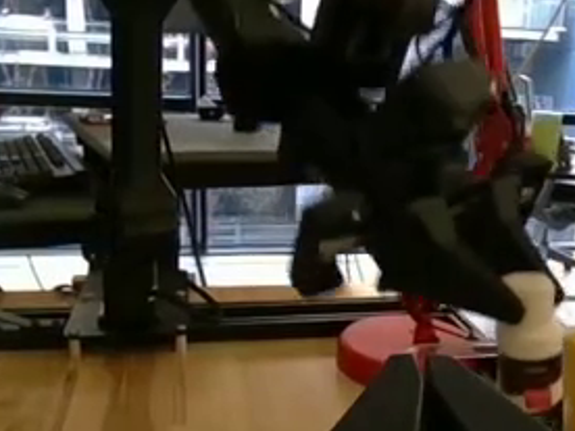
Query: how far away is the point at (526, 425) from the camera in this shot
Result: 0.07 meters
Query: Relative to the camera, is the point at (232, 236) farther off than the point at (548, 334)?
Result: yes
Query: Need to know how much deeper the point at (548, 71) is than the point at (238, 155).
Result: 2.41 meters
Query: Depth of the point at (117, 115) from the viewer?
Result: 0.67 meters
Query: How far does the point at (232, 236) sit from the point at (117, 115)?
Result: 3.04 meters
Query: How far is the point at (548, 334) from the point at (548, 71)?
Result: 3.63 meters
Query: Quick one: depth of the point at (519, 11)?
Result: 3.52 meters
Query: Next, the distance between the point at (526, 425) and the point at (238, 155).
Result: 1.14 meters
